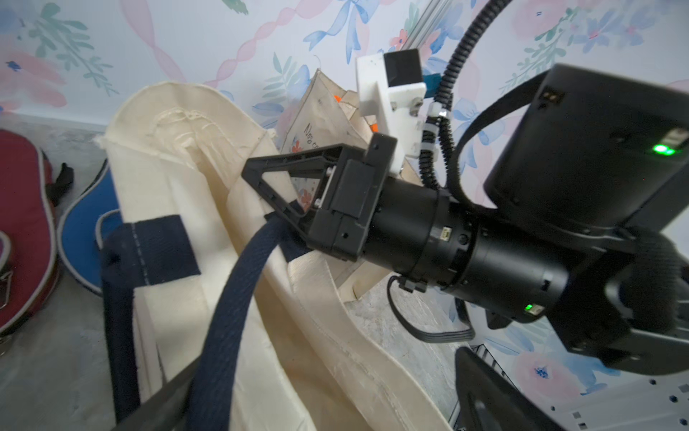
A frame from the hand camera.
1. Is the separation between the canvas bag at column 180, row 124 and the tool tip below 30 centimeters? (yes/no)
Yes.
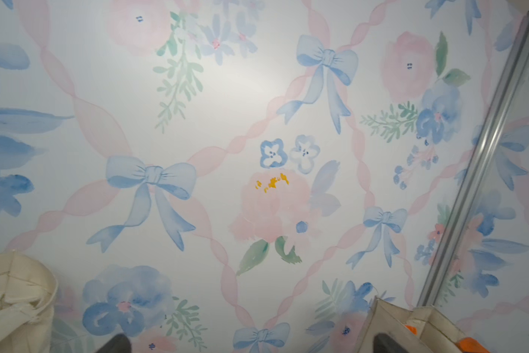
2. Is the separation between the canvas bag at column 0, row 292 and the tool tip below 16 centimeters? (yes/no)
No.
